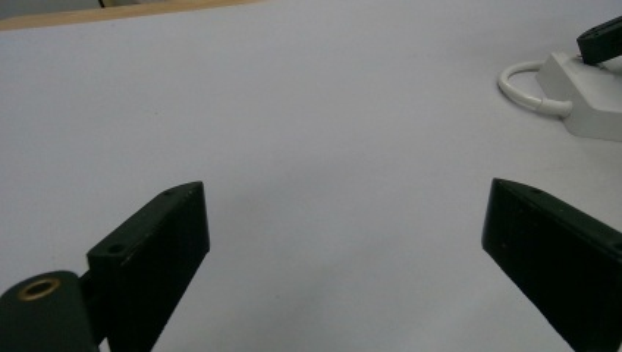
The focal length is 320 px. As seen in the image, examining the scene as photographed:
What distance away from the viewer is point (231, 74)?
0.27 meters

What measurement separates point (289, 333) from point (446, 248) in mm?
92

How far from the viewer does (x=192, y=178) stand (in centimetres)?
19.3

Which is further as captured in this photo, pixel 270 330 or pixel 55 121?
pixel 55 121

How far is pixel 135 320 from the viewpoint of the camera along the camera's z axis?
6.5cm

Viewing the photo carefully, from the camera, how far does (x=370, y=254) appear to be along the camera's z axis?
6.45 inches

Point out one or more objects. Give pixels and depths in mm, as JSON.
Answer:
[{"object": "power strip", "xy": [587, 103], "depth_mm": 226}]

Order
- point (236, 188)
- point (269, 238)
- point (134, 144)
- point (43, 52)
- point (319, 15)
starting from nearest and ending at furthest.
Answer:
point (269, 238) → point (236, 188) → point (134, 144) → point (43, 52) → point (319, 15)

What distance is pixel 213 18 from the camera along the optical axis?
34.4 cm

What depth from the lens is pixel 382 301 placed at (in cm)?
14.8

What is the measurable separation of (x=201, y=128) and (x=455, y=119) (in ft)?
0.62

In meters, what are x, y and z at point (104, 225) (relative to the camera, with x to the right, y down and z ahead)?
(-0.110, 0.026, 0.168)

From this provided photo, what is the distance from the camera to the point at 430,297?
0.15m

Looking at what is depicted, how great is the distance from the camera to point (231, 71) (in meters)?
0.28

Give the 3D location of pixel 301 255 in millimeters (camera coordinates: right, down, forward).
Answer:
(-5, 40, 162)

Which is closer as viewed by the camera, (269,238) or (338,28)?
(269,238)

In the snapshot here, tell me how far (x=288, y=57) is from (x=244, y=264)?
0.21 metres

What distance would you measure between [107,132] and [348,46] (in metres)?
0.22
